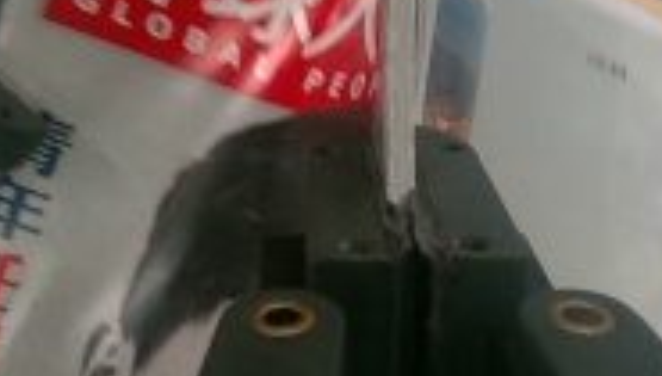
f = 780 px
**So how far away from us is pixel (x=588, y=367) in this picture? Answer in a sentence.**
The camera is separated from pixel (x=588, y=367) by 6.5 cm.

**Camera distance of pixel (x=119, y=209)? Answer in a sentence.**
From where the picture was taken, pixel (x=119, y=209) is about 19.0 cm away.

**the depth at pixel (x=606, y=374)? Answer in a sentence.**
In this image, the depth of pixel (x=606, y=374) is roughly 6.4 cm.

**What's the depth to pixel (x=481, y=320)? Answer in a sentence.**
The picture puts pixel (x=481, y=320) at a depth of 7.9 cm.

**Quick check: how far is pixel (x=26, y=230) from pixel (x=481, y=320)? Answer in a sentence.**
distance from pixel (x=26, y=230) to pixel (x=481, y=320) is roughly 14.0 cm

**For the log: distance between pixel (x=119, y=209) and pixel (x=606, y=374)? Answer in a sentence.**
The distance from pixel (x=119, y=209) to pixel (x=606, y=374) is 14.6 cm.

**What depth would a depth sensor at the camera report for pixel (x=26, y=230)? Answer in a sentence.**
The depth of pixel (x=26, y=230) is 18.7 cm.

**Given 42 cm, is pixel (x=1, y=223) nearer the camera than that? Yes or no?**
Yes

